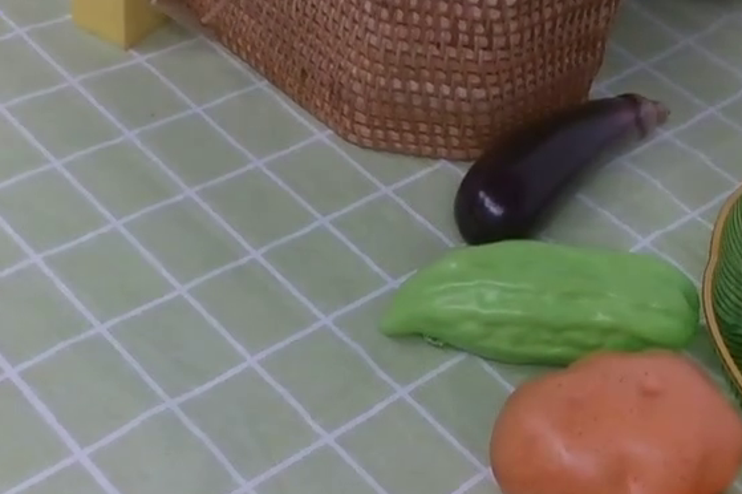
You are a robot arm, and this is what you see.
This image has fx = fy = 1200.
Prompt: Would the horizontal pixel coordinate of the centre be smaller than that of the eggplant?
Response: yes

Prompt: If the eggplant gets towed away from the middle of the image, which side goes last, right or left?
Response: left

